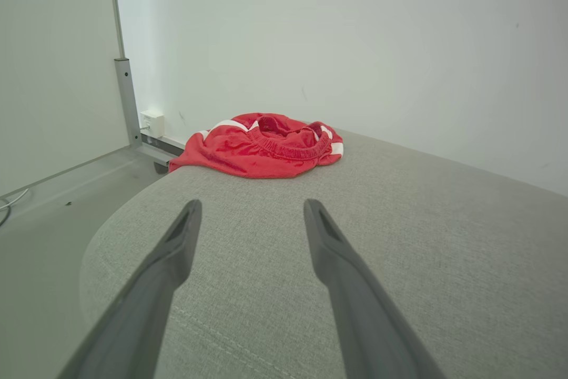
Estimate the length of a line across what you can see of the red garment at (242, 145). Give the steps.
Actual span ~ 25.5 cm
Edges: (185, 145), (342, 145)
Apparent span = 342 - 185 = 157 px
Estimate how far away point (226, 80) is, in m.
0.799
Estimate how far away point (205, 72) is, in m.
0.823
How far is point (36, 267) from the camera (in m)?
0.585
